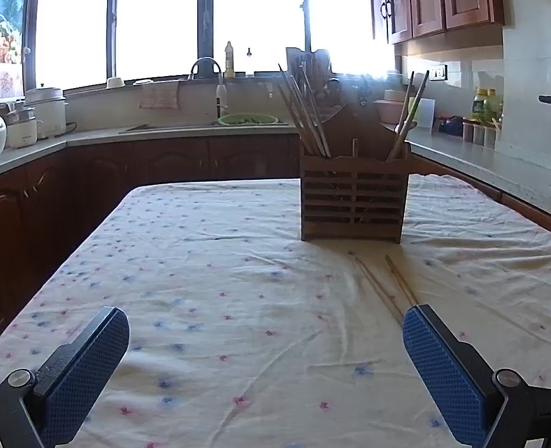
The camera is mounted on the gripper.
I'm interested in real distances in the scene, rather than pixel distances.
the spot at x=262, y=343 distance from the spot at x=300, y=31 ... 2.18 m
the spot at x=389, y=163–the spot at x=144, y=151 distance ... 1.27 m
point-to-point distance the spot at x=172, y=26–the spot at x=50, y=272 ... 1.68 m
measured depth of the spot at x=496, y=32 ... 0.90 m
depth order the spot at x=300, y=31 vs the spot at x=50, y=272 - farther ... The spot at x=300, y=31
the spot at x=172, y=26 observed depth ... 1.87 m
lens-to-spot at x=389, y=163 distance ... 0.41 m
measured depth of the spot at x=262, y=343 ... 0.26 m
